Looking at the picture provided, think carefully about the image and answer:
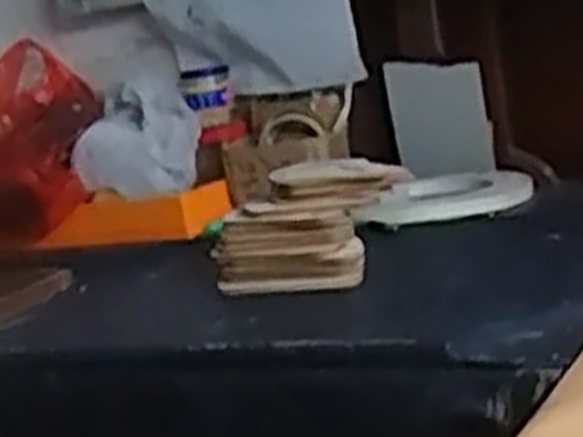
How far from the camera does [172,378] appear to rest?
2.802 ft

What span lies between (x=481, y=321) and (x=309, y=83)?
72.3 centimetres

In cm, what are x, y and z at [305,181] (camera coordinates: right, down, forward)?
(1.2, -3.3, 102.8)

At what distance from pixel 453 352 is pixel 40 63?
39.74 inches

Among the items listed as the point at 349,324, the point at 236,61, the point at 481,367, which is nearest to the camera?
the point at 481,367

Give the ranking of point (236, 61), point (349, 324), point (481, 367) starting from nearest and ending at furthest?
point (481, 367), point (349, 324), point (236, 61)

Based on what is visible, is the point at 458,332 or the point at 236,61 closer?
the point at 458,332

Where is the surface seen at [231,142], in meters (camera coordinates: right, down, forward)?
(-0.077, -0.098, 1.493)

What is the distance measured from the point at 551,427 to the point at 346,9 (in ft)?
2.875

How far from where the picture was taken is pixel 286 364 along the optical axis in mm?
839

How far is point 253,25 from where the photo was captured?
4.822ft

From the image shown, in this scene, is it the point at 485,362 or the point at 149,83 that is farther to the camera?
the point at 149,83

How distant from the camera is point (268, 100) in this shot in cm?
148.1

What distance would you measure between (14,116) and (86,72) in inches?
5.31

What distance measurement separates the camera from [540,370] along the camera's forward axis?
746mm

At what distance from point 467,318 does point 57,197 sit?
79.0cm

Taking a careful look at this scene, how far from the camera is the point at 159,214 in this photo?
1.454 meters

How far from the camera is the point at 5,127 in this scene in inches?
59.29

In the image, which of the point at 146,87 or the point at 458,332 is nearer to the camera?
the point at 458,332

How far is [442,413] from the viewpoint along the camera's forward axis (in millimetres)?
771

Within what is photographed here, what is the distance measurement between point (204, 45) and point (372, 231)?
479mm

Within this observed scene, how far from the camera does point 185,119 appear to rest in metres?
1.515

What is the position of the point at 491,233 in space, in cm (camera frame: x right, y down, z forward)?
(19.2, 1.4, 109.8)
